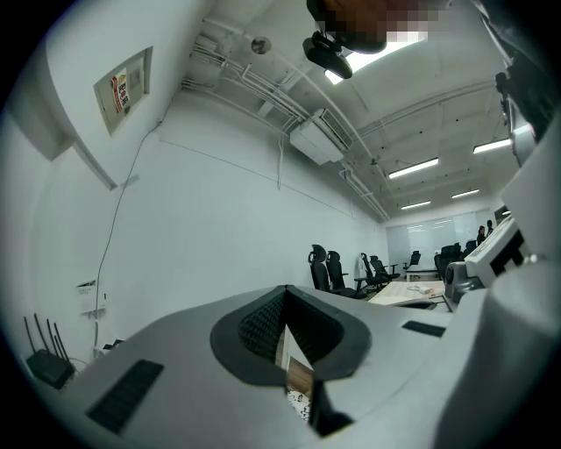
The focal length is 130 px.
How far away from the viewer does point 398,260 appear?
4.143m

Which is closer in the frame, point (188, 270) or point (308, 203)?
point (188, 270)

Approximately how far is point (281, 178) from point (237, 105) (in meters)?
1.189

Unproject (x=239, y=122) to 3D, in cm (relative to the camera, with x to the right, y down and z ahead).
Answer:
(-59.3, -138.7, 154.7)

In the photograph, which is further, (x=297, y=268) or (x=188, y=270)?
(x=297, y=268)

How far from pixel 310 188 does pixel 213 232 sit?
1.719m

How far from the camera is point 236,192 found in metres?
1.409

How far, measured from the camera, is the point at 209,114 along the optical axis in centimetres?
128.4

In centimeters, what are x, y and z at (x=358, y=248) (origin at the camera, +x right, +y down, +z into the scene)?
(200.8, 69.9, 318.9)

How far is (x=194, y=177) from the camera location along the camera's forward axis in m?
1.145

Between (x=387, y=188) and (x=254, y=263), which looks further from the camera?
(x=387, y=188)

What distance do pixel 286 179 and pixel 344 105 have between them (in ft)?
5.043

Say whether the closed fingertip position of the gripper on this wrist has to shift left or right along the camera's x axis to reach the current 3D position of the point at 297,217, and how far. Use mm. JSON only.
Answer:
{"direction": "right", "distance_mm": 213}

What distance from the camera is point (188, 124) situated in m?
1.121

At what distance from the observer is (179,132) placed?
1.055m

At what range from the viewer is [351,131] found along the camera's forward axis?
6.635ft

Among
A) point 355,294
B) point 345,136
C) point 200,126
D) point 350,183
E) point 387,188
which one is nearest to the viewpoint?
point 200,126

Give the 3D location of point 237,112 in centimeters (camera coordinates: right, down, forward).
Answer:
(-65.0, -157.0, 153.6)

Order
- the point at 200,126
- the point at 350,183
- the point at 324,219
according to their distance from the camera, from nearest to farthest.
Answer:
the point at 200,126 < the point at 324,219 < the point at 350,183

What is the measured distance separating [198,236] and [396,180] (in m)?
5.265

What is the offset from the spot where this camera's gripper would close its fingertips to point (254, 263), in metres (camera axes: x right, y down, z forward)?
(-0.314, 0.403, 1.300)

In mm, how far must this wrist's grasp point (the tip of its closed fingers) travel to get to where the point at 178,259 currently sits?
1280

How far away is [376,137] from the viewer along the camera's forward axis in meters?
2.214

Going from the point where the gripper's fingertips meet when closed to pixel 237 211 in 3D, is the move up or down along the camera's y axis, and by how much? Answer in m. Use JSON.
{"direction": "up", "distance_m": 0.165}

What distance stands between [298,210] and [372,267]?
9.385 feet

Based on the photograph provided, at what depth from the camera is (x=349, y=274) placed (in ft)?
8.864

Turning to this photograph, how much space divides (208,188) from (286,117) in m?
1.792
